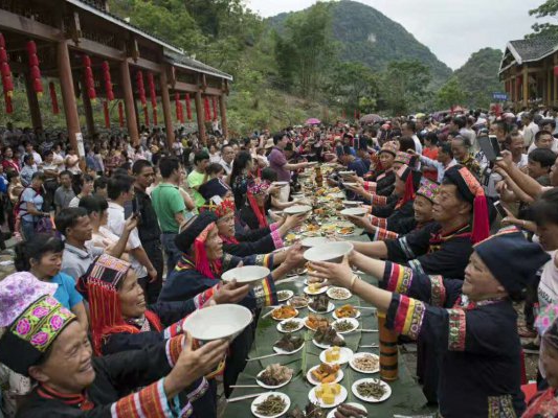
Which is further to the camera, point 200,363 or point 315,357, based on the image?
point 315,357

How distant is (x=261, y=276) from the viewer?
272cm

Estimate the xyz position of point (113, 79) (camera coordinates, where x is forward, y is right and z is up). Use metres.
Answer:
(18.87, -7.47, 5.85)

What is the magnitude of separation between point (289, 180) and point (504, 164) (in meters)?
5.92

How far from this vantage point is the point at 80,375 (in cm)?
171

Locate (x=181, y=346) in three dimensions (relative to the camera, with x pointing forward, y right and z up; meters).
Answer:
(2.13, -0.50, -0.71)

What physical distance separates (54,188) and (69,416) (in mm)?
6831

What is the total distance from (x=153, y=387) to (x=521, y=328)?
4.26 meters

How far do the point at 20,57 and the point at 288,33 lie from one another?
39516mm

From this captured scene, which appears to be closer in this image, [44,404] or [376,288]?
[44,404]

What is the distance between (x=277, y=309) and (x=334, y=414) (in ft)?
5.11

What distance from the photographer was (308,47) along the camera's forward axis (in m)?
46.0

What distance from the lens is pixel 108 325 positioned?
2.40 m

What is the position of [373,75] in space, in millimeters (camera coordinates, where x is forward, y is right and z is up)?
(46608, 10745, 15198)

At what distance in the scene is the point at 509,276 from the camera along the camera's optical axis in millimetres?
1900

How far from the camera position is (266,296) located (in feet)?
10.4

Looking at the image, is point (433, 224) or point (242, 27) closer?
point (433, 224)

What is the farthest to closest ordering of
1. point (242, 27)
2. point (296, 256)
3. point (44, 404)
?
point (242, 27), point (296, 256), point (44, 404)

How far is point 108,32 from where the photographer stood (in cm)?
1194

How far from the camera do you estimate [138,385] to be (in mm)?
2211

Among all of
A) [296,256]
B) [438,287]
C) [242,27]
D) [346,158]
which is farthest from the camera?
[242,27]

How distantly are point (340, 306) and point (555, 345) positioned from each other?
274 centimetres

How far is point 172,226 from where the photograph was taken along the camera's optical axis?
529 centimetres
